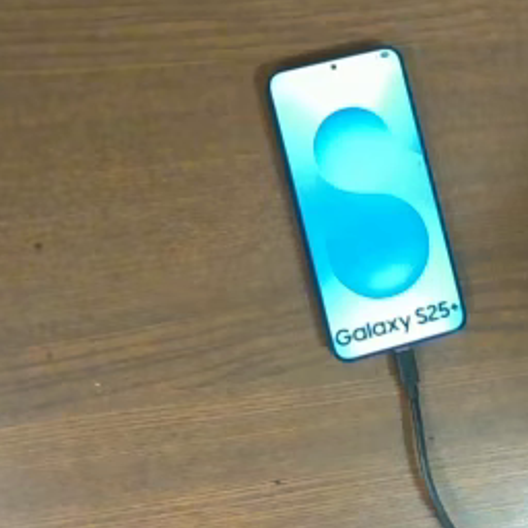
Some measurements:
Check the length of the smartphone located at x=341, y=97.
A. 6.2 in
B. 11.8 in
A. 6.2 in

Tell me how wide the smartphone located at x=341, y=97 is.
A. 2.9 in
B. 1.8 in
A. 2.9 in

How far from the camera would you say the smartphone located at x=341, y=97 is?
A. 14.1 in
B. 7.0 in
A. 14.1 in

